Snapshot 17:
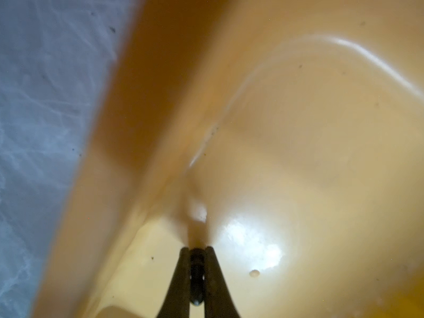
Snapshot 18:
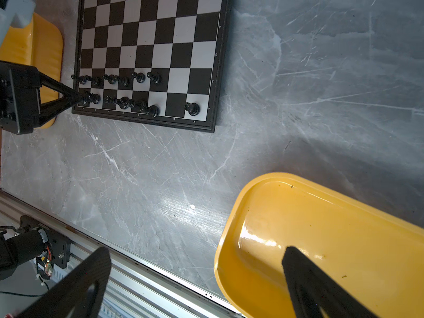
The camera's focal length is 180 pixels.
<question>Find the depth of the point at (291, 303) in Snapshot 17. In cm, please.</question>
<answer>12.1</answer>
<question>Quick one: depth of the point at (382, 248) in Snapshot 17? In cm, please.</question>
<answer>10.6</answer>
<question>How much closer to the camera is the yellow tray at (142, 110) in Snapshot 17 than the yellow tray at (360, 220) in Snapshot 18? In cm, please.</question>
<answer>15.5</answer>
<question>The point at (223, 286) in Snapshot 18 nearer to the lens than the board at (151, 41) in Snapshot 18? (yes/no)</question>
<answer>Yes</answer>
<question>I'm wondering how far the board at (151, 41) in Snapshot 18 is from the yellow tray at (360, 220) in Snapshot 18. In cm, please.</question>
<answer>37.8</answer>
